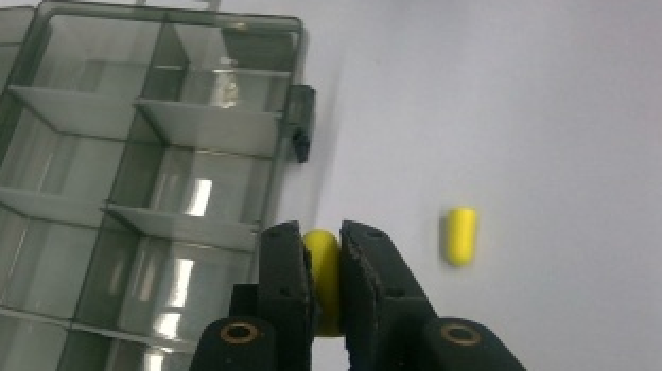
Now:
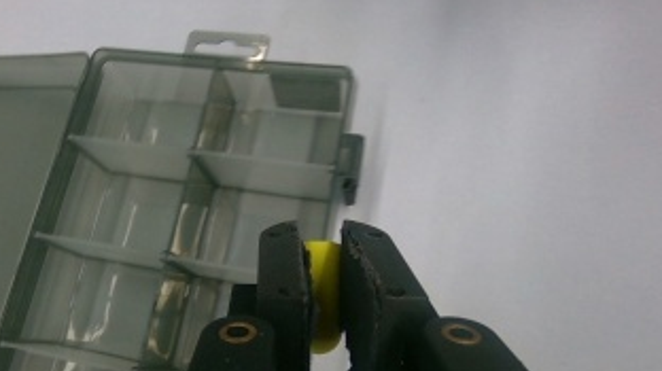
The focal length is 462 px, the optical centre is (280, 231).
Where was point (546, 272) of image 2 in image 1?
[498, 230]
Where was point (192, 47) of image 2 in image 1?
[142, 1]
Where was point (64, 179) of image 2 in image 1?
[5, 132]
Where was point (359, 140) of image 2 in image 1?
[310, 93]
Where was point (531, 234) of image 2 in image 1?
[484, 192]
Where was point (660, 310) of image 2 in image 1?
[609, 266]
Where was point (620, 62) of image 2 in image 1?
[572, 27]
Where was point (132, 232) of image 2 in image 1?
[79, 192]
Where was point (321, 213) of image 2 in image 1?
[273, 172]
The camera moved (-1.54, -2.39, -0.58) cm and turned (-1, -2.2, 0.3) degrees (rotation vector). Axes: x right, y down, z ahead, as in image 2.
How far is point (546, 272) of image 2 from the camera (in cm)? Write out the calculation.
Match in image 1: (498, 230)
Lens distortion: small
With the camera's turn undone = (498, 230) rotated by (1, 2.2, -0.3) degrees = (520, 221)
Shift in y = 221 − 272 = -51 px
Pixels from centre = 221 − 231 = -10 px
Depth = (focal length × move down − pixels from centre × move ahead) ÷ shift = (462 × (-2.39) − (-10) × (-0.58)) ÷ (-51) = (-1104.18 − 5.8) ÷ (-51) = -1109.98 ÷ (-51) = 21.8 cm
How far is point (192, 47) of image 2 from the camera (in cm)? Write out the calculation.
Match in image 1: (142, 1)
Lens distortion: small
With the camera's turn undone = (142, 1) rotated by (1, 2.2, -0.3) degrees = (159, -6)
Shift in y = -6 − 47 = -53 px
Pixels from centre = -6 − 231 = -237 px
Depth = (focal length × move down − pixels from centre × move ahead) ÷ shift = (462 × (-2.39) − (-237) × (-0.58)) ÷ (-53) = (-1104.18 − 137.46) ÷ (-53) = -1241.64 ÷ (-53) = 23.4 cm
